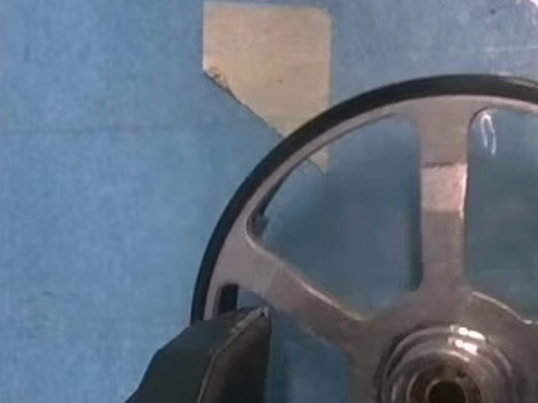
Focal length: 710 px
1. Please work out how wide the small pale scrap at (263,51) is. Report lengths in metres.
Probably around 0.024 metres.
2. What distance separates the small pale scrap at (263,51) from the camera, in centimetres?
About 12.8 centimetres from the camera.
